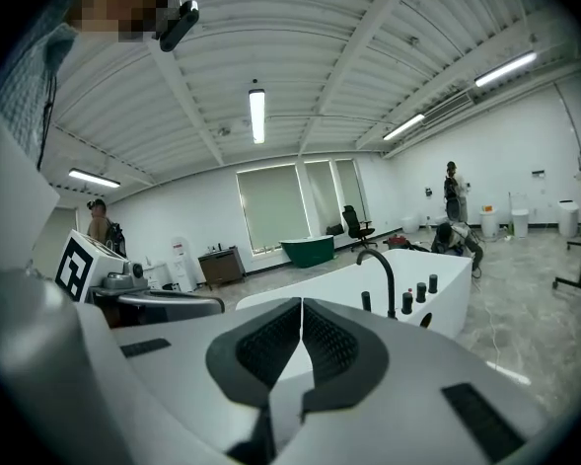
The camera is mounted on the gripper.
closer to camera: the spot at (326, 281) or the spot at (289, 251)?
the spot at (326, 281)
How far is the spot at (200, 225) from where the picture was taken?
11.1 ft
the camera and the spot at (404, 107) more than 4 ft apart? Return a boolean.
true
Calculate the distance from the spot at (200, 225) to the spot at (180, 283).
4.9 ft
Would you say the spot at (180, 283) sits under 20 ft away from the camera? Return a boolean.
true
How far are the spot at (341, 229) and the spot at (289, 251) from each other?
5.6 ft
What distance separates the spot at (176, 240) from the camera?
10.6 ft
